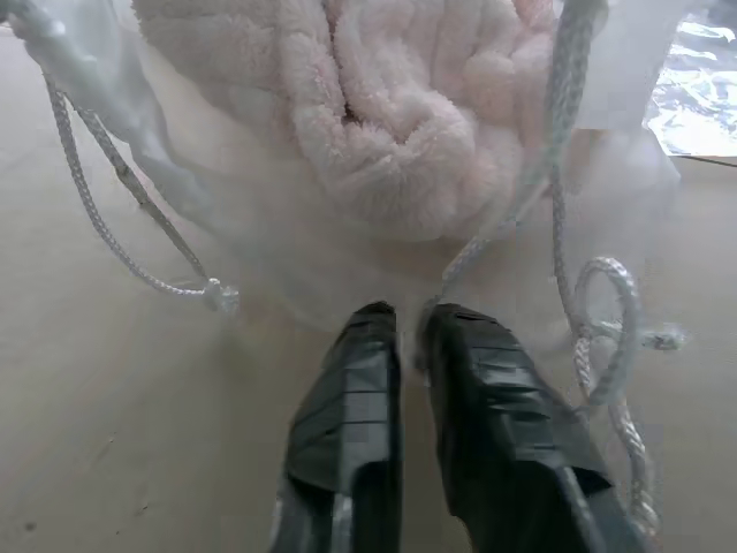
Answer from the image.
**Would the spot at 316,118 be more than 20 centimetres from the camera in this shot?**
no

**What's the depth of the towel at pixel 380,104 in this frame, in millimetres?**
80 millimetres

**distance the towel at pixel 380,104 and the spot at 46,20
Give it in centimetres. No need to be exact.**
5 centimetres

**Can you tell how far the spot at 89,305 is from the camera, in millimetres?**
140 millimetres

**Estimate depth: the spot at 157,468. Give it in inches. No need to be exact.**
4 inches

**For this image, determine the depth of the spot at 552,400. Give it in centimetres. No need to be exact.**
6 centimetres

